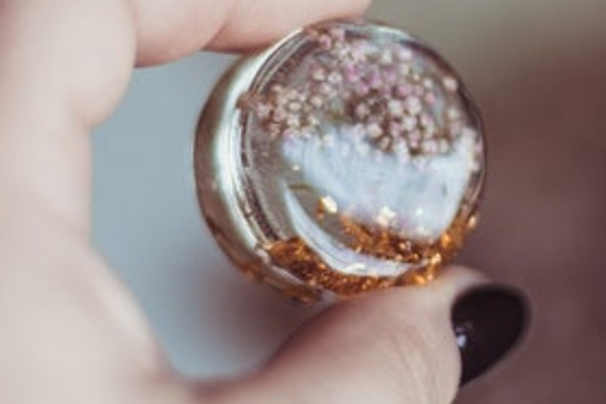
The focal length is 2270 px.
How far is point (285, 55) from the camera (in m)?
0.214
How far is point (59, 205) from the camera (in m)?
0.186
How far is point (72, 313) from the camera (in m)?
0.182
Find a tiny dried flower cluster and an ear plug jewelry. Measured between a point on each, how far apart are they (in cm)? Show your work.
Tiny dried flower cluster: pixel (363, 98), depth ≈ 21.2 cm
Ear plug jewelry: pixel (339, 161), depth ≈ 21.0 cm
Difference across the image ≈ 0.6 cm
Depth difference = 21.2 - 21.0 = 0.2 cm
Distance = √(difference across the image² + depth difference²) = √(0.6² + 0.2²) = 0.6 cm
